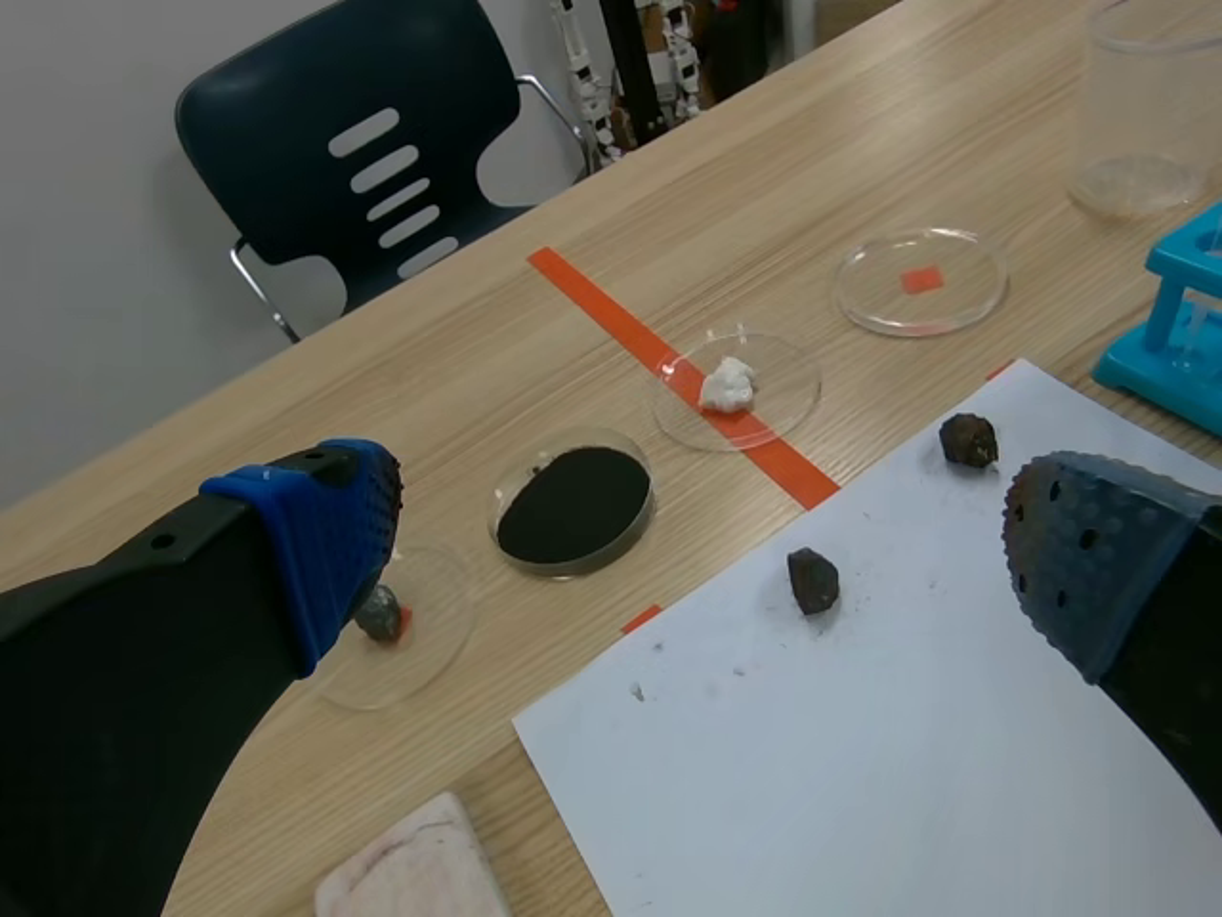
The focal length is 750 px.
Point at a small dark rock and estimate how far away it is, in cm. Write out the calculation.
Pixel: (969, 440)
Endpoints: (969, 415), (969, 465)
Apparent size = 465 - 415 = 50 px
True size: about 2.2 cm
Distance = focal length * true size / apparent size = 750 * 2.2 / 50 = 33.0 cm
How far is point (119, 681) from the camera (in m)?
0.066
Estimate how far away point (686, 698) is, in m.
0.307
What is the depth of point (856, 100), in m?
0.588
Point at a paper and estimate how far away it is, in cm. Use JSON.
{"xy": [902, 755], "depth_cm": 27.1}
